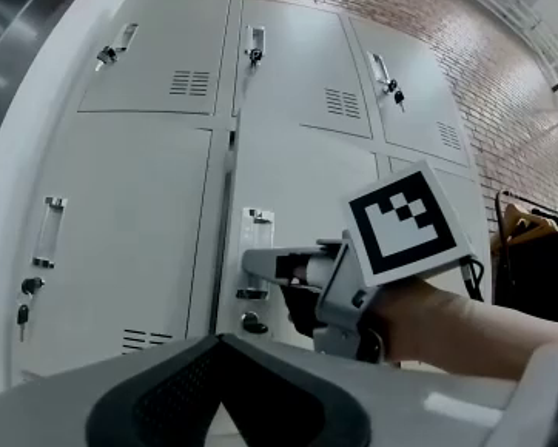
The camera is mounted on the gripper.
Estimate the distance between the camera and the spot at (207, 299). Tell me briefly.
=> Estimated at 29 cm.
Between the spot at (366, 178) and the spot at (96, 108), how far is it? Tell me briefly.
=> roughly 49 cm
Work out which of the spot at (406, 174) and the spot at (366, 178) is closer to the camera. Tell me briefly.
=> Going with the spot at (406, 174).
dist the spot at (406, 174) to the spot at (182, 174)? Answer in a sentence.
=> That's roughly 29 cm.
